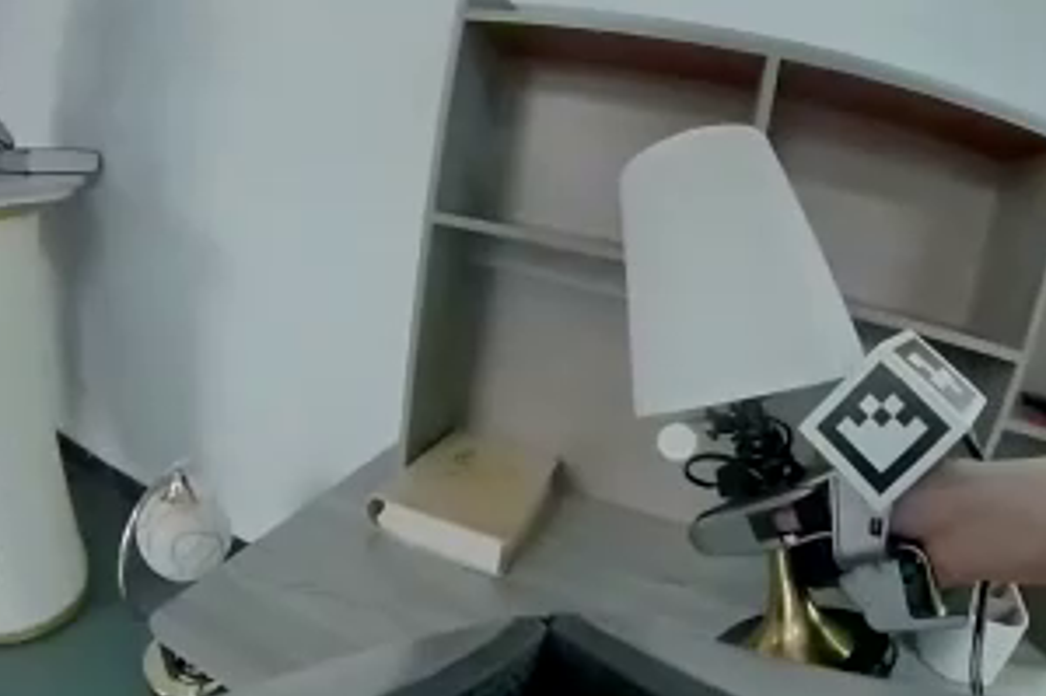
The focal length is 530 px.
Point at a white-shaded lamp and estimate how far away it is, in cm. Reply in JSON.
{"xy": [739, 313], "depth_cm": 30.4}
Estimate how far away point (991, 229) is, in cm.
48.8
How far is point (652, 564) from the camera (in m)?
0.601
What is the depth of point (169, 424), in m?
0.981
